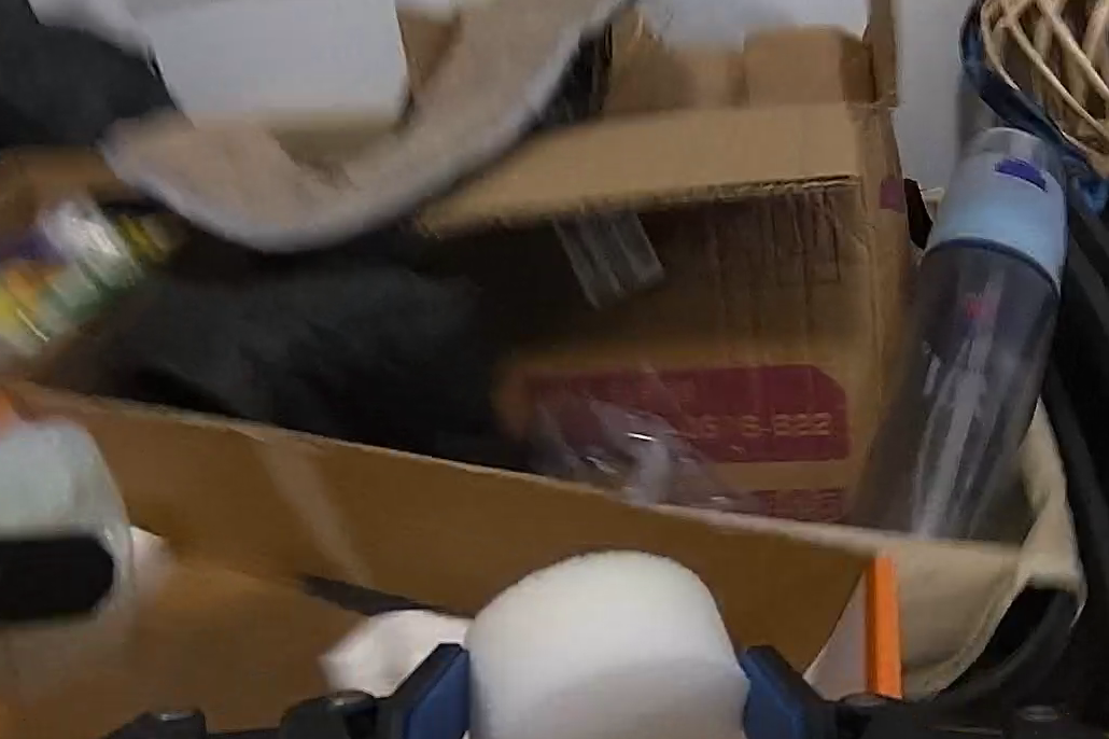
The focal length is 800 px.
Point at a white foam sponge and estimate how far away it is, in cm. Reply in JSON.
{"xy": [606, 675], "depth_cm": 11.7}
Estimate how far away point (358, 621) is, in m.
0.265
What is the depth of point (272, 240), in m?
0.278
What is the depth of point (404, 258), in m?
0.276
